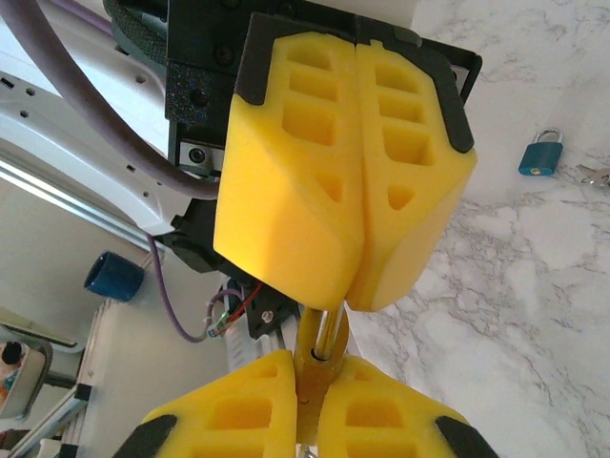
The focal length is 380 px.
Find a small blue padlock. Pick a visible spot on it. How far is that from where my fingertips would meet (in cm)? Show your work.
Where the fingertips would meet: pixel (307, 377), depth ≈ 9.3 cm
Small blue padlock: pixel (540, 157), depth ≈ 28.7 cm
Forward = object depth − fingertip depth = 28.7 − 9.3 = 19.4 cm
Right of the fingertips ≈ 18.1 cm
Down from the fingertips ≈ -9.3 cm
Distance = √(forward² + right² + down²) = √(19.4² + 18.1² + (-9.3)²) = 28.1 cm
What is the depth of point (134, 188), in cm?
34.8
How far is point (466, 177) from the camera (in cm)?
7.3
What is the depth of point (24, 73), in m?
0.232
